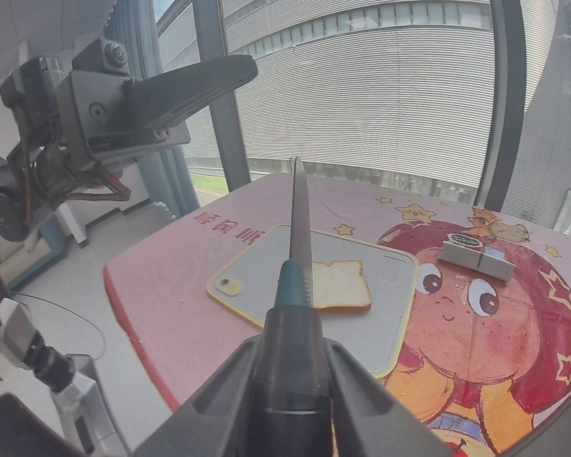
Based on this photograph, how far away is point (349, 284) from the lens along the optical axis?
0.767 feet

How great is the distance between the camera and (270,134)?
1.193 meters

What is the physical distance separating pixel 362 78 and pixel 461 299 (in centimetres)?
89.0

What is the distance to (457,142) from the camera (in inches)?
23.85

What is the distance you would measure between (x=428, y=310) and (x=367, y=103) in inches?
33.96

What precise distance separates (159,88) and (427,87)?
893mm

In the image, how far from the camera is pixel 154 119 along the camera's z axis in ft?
0.324

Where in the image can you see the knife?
(299, 215)

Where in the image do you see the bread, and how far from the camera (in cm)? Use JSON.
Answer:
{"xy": [340, 283], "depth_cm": 23.7}

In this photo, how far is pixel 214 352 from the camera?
19.5 cm

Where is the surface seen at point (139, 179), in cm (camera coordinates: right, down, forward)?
(-221.2, -74.8, 272.9)

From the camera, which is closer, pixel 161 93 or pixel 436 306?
pixel 161 93

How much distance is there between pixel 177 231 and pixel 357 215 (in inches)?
15.44

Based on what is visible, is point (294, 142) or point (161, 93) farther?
point (294, 142)

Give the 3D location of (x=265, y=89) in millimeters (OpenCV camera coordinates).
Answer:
(-121, -785, 1039)

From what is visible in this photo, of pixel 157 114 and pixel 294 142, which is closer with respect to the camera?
pixel 157 114

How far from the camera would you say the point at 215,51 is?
0.979 metres

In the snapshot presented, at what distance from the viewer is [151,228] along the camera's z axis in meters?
2.197

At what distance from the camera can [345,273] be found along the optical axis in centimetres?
25.1
